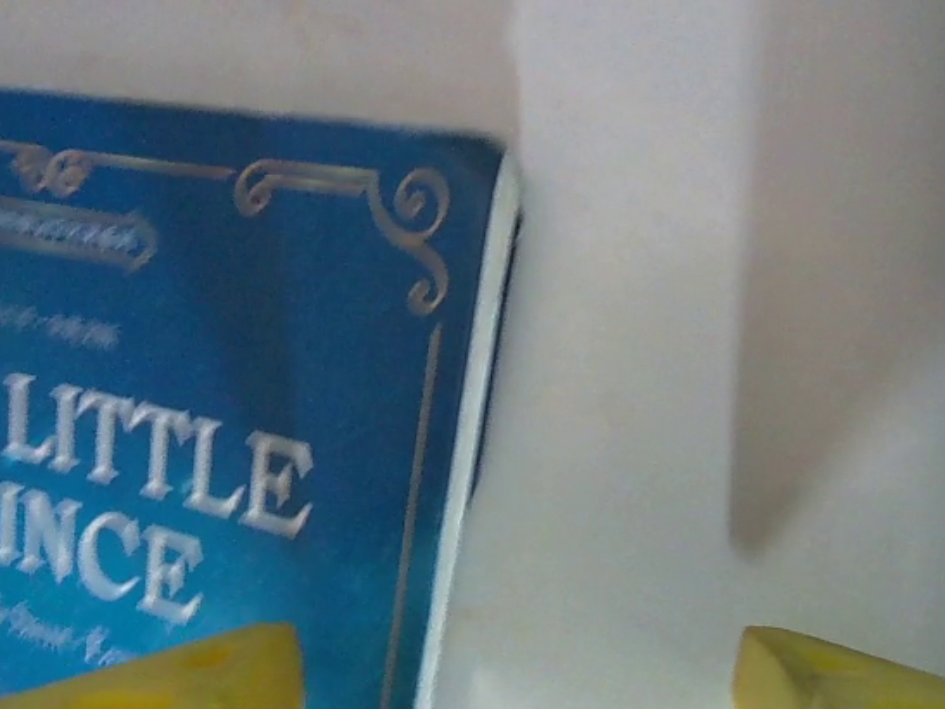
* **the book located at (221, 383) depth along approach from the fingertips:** 2.1 centimeters.
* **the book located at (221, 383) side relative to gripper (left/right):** Left.
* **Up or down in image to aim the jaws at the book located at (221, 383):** Up.
